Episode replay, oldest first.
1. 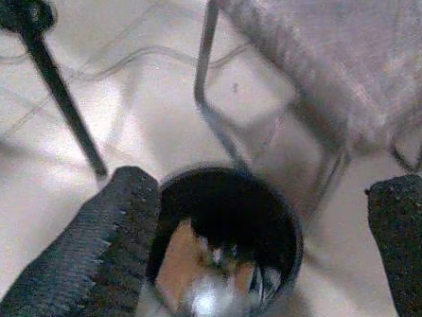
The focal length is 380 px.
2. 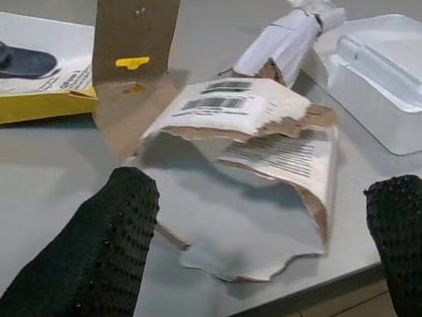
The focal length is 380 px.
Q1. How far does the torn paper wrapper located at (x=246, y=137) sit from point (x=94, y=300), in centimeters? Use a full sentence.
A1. Measured in 3D, the distance from point (x=94, y=300) to the torn paper wrapper located at (x=246, y=137) is 10.8 centimetres.

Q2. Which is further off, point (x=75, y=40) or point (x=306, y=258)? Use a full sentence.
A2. Of point (x=75, y=40) and point (x=306, y=258), the more remote from the camera is point (x=75, y=40).

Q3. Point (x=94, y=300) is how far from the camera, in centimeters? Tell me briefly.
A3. Point (x=94, y=300) lies at roughly 6.4 centimetres from the camera.

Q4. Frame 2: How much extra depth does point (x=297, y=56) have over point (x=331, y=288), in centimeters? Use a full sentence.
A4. Point (x=297, y=56) is farther from the camera than point (x=331, y=288) by 9.2 centimetres.

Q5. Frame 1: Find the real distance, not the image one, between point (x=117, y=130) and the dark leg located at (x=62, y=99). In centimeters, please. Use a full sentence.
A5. The vector from point (x=117, y=130) to the dark leg located at (x=62, y=99) has a length of 27.9 centimetres.

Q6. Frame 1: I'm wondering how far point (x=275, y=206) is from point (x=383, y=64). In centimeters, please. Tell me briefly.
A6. Point (x=383, y=64) and point (x=275, y=206) sit about 25.5 centimetres from each other.

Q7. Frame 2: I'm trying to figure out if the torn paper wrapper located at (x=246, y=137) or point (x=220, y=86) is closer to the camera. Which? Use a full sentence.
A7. Between the torn paper wrapper located at (x=246, y=137) and point (x=220, y=86), the one more in the foreground is the torn paper wrapper located at (x=246, y=137).

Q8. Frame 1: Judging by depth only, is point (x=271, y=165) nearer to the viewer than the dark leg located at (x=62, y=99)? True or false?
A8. false

